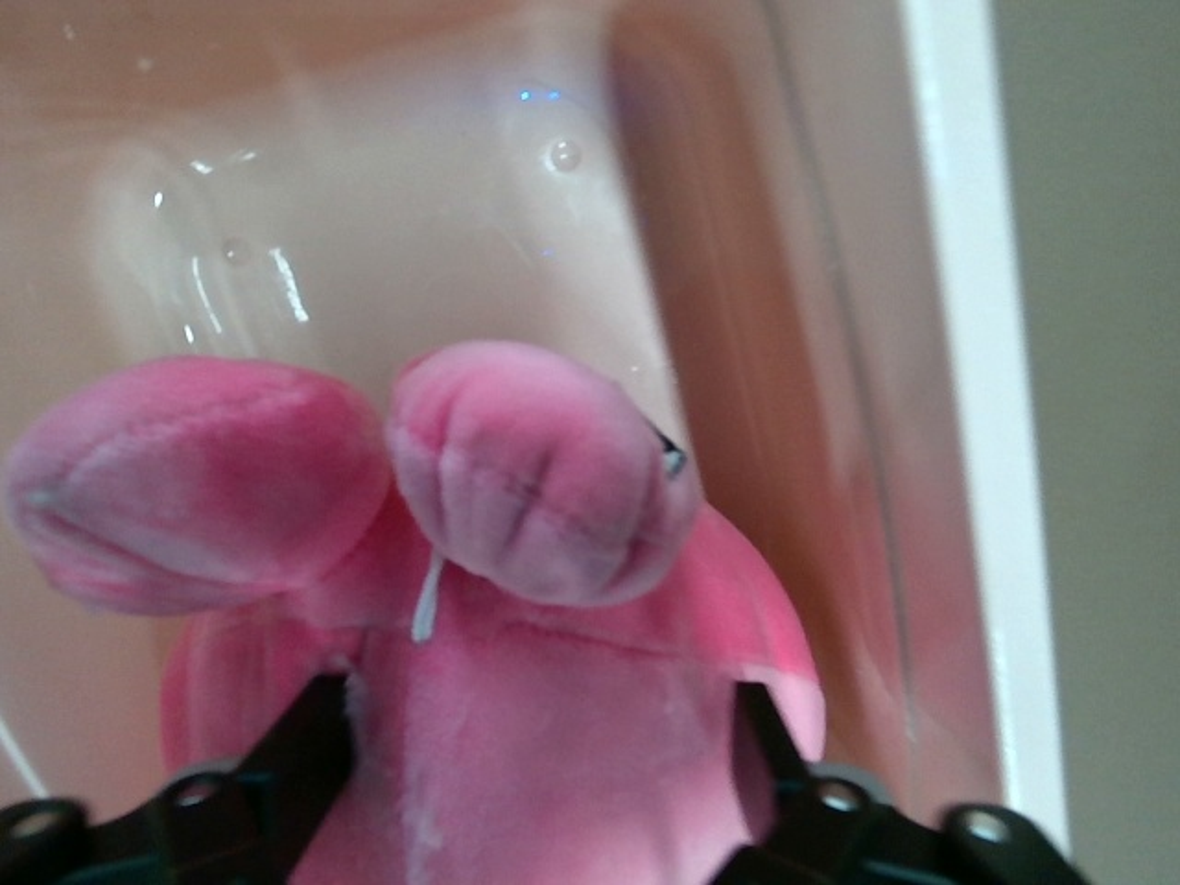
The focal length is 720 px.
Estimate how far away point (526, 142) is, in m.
0.227
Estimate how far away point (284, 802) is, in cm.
11.9
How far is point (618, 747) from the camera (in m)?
0.153
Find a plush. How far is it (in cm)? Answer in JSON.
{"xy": [519, 576], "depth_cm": 13.2}
